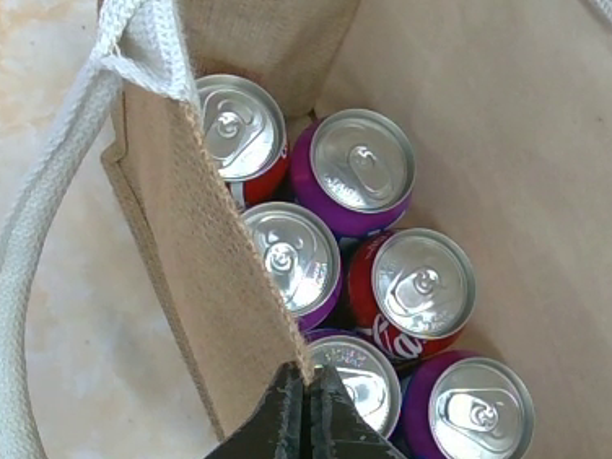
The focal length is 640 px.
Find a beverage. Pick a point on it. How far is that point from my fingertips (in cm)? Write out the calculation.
Where the fingertips would meet: pixel (310, 382), depth ≈ 14.9 cm
Beverage: pixel (412, 275), depth ≈ 29.4 cm
Forward = object depth - fingertip depth = 29.4 - 14.9 = 14.5 cm
Right of the fingertips ≈ 4.8 cm
Down from the fingertips ≈ -3.1 cm
Total distance = sqrt(forward^2 + right^2 + down^2) = sqrt(14.5^2 + 4.8^2 + (-3.1)^2) = 15.6 cm
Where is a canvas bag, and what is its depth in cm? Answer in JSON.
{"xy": [575, 135], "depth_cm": 23.9}
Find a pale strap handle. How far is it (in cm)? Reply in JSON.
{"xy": [140, 48], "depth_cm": 13.5}
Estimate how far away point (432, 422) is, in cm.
28.1
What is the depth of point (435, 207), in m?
0.34
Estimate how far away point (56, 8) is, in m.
0.41
